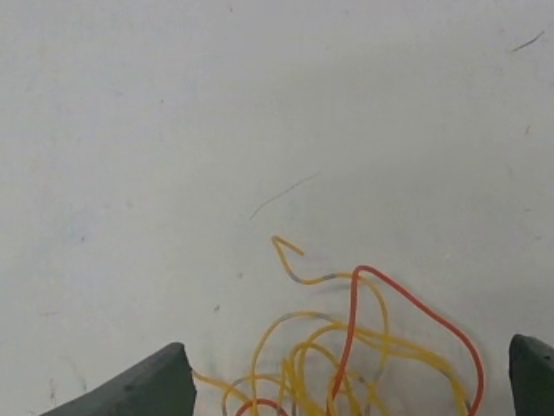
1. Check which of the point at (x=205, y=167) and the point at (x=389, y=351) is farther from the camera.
point at (x=205, y=167)
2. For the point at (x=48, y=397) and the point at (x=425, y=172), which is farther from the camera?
point at (x=48, y=397)
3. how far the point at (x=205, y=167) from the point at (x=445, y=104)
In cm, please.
10.5
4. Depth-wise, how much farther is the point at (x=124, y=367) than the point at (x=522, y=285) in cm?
5.5
